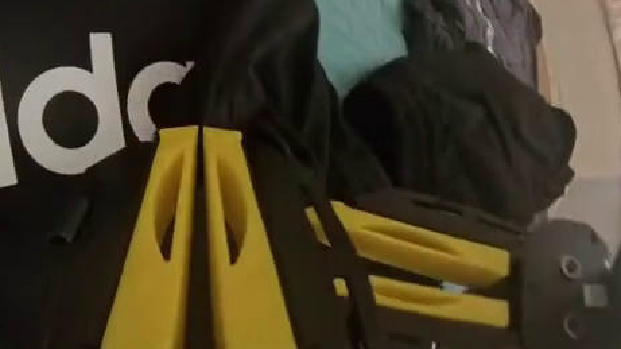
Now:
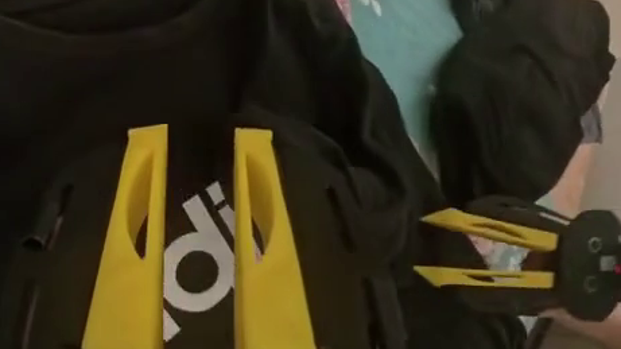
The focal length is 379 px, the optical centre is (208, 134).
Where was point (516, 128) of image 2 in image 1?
[454, 172]
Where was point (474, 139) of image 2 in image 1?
[395, 155]
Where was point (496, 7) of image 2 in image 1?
[456, 47]
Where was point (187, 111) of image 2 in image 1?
out of view
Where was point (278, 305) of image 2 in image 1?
moved
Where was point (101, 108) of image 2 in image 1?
out of view
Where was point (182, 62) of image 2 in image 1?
out of view
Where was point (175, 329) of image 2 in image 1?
out of view
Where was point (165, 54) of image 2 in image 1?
out of view
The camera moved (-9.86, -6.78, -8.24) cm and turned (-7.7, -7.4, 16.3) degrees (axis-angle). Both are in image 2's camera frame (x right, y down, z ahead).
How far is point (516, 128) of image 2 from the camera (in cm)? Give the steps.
Match in image 1: (454, 172)
Lens distortion: too large to triangulate
Depth by eye ≈ 35.7 cm
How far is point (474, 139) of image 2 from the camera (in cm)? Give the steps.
Match in image 1: (395, 155)
Lens distortion: too large to triangulate
Depth by eye ≈ 32.2 cm
